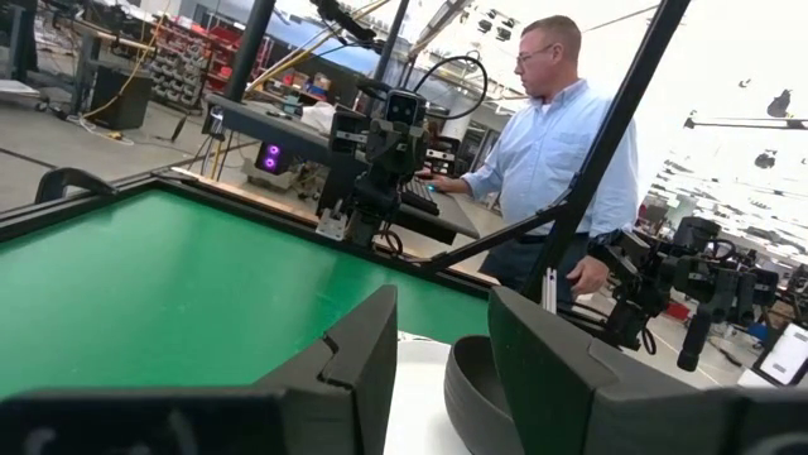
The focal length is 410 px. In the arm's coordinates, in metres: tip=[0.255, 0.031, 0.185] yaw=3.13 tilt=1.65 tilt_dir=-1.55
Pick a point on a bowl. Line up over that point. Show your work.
Bowl: at (477, 411)
Where the gripper would land: below the picture
Offset right in the picture ~ 0.112 m
Offset up in the picture ~ 0.181 m
Picture right, in the arm's axes = (cos(yaw), sin(yaw)) = (cos(3.13), sin(3.13)) = (-1.000, 0.012)
Picture up, in the arm's axes = (-sin(yaw), cos(yaw)) = (-0.012, -1.000)
Move = offset right * picture right + offset up * picture up = 0.112 * (-1.000, 0.012) + 0.181 * (-0.012, -1.000) = (-0.114, -0.180) m
Goal = tip + move = (0.255, 0.031) + (-0.114, -0.180) = (0.141, -0.149) m
Length of the move = sqrt((-0.114)**2 + (-0.180)**2) = 0.213 m
Lined up already (within 0.02 m)? 0.213 >= 0.02, so no
